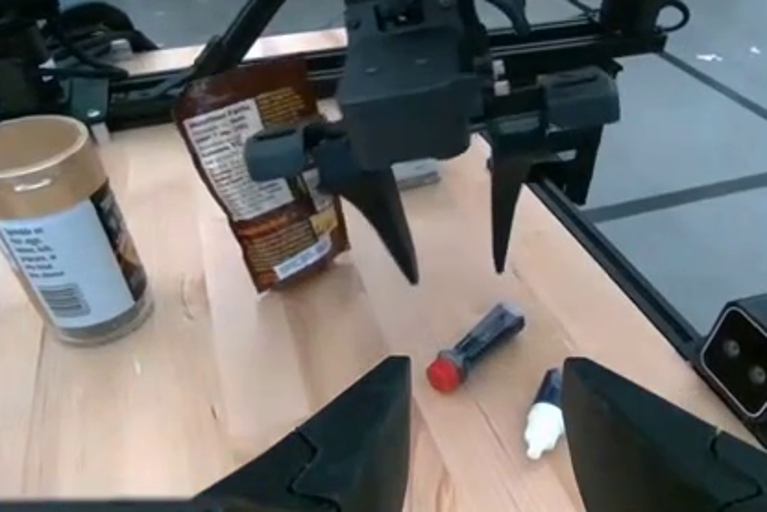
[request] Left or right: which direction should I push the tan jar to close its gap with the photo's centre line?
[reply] right
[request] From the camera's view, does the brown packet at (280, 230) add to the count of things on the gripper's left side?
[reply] yes
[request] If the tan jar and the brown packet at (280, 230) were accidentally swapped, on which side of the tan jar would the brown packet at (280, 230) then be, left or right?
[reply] left
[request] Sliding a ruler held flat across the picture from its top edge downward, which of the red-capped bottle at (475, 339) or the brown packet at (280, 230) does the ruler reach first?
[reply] the brown packet
